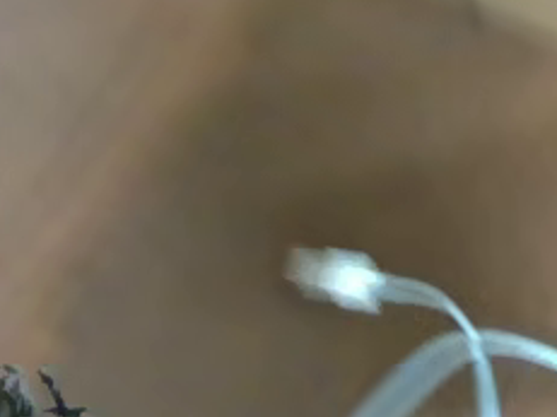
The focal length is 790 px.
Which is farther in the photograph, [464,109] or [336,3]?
[336,3]

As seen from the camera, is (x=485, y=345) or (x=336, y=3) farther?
(x=336, y=3)

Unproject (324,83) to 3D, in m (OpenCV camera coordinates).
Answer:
(0.019, -0.050, 0.309)

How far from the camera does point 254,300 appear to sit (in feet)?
0.932

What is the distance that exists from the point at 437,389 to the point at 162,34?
0.197 m

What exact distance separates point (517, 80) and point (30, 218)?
20.2cm

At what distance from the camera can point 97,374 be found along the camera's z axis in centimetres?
29.6

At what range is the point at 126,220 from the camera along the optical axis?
1.045ft

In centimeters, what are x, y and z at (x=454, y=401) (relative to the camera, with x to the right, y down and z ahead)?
(5.6, 6.1, 24.3)

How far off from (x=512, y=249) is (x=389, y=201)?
1.89 inches

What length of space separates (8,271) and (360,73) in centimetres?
15.9

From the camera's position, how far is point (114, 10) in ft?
1.208

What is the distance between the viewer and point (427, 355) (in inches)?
9.92

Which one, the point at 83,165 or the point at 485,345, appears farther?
the point at 83,165

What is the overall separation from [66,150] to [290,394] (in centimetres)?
14.9

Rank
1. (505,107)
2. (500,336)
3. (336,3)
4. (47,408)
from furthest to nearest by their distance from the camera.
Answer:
1. (336,3)
2. (47,408)
3. (505,107)
4. (500,336)

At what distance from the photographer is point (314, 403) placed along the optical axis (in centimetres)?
26.1

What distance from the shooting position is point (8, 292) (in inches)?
12.80

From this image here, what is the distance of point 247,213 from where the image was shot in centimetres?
30.0

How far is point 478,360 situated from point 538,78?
106 millimetres

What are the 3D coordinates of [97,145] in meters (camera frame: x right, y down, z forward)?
(-0.073, -0.026, 0.340)

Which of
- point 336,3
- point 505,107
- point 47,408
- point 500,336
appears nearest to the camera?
point 500,336

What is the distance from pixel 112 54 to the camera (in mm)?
358
